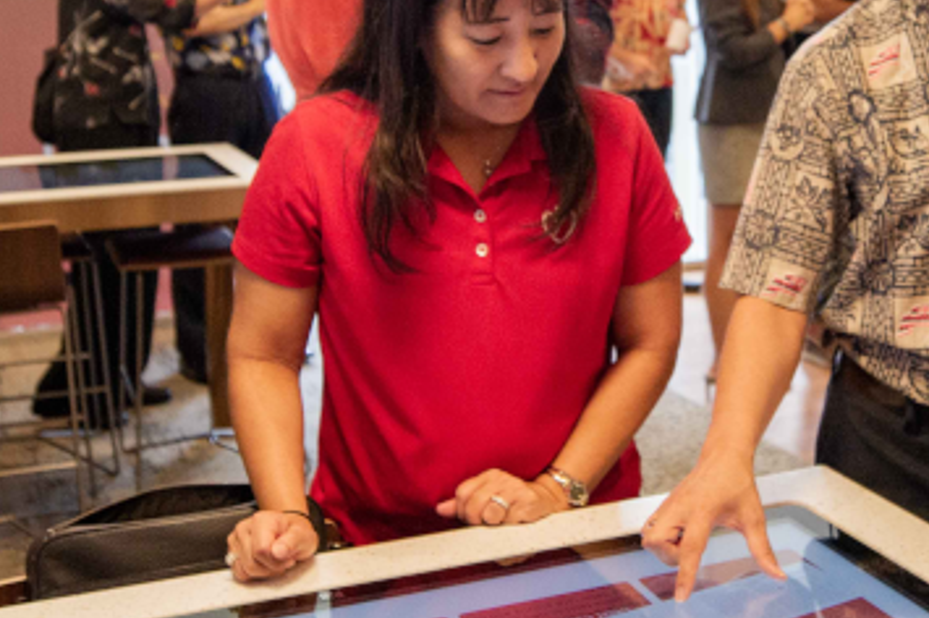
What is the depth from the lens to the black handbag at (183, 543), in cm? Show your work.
Opposite edges: (25, 580), (338, 527)
Physical size parallel to the image plane ≈ 33.0 cm
Apparent size = √((338 - 25)² + (580 - 527)²) = 317 px
Focal length ≈ 1530 px
Depth = focal length × physical size / apparent size = 1530 × 33.0 / 317 = 159.3 cm
